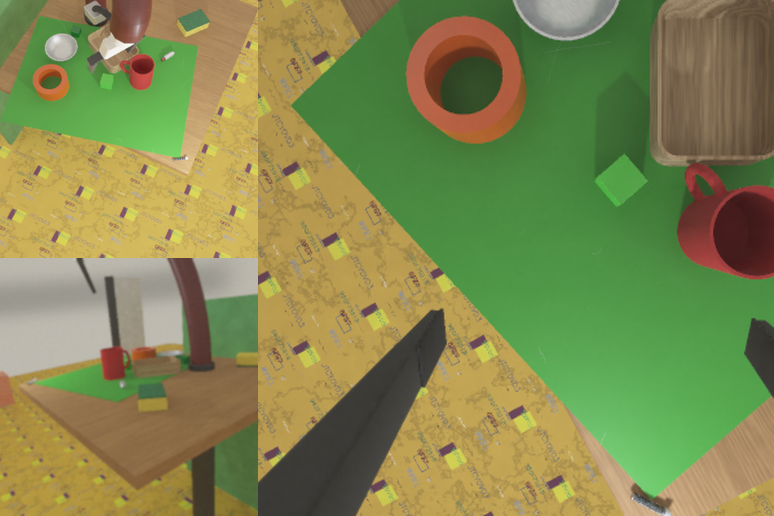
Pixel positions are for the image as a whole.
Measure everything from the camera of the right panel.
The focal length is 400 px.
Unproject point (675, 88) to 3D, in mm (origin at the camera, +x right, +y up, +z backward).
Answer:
(171, 180, -396)

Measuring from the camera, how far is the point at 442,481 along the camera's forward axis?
52.68 inches

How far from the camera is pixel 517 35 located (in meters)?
0.418

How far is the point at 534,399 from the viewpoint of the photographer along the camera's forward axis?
4.186 feet

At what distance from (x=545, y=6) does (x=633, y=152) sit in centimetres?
18.1

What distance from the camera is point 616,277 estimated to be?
423 mm

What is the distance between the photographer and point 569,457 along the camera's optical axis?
1.274 metres

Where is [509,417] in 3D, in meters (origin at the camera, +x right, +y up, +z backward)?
(-0.011, -0.498, -1.291)

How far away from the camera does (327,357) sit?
4.459 ft

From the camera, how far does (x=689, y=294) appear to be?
41.4 cm

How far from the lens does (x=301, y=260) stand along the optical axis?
4.417 feet
